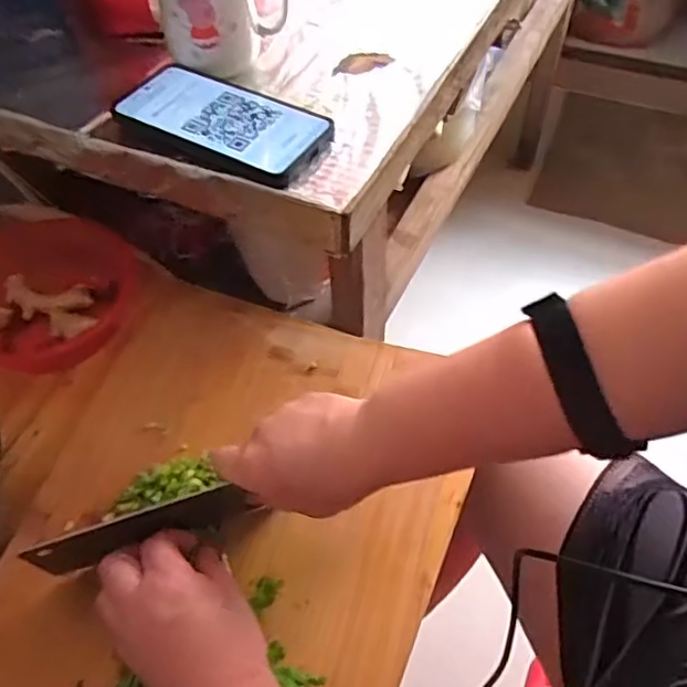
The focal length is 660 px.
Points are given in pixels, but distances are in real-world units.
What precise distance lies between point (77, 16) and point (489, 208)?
111.0cm

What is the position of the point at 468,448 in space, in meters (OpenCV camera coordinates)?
(0.070, 0.059, 0.366)

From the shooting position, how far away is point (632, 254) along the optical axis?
148.6 centimetres

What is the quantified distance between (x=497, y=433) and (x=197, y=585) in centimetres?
20.3

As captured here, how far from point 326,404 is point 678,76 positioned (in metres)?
1.851

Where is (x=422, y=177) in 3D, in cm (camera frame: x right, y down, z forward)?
(10.9, -22.9, 90.7)

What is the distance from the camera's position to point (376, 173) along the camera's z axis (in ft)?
1.536

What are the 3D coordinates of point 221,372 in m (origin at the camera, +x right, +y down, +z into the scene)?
(-0.106, 0.025, 0.564)

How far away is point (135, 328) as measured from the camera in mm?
598

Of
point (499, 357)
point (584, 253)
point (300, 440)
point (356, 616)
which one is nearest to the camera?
point (499, 357)

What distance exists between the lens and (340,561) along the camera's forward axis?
0.477 m

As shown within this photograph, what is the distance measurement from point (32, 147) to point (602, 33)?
1.798 metres

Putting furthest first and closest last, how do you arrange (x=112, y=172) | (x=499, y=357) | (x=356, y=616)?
(x=112, y=172)
(x=356, y=616)
(x=499, y=357)

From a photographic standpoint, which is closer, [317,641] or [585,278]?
[317,641]

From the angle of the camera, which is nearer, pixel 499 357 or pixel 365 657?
pixel 499 357

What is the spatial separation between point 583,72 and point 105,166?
166.5cm

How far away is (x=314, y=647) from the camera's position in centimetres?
42.9

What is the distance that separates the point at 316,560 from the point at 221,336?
216 millimetres

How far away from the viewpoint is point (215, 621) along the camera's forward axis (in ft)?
1.250

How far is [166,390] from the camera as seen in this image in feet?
1.830

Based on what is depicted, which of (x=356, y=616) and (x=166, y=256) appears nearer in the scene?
(x=356, y=616)

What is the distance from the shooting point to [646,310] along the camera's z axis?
1.012ft

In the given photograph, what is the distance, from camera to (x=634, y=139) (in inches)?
75.60
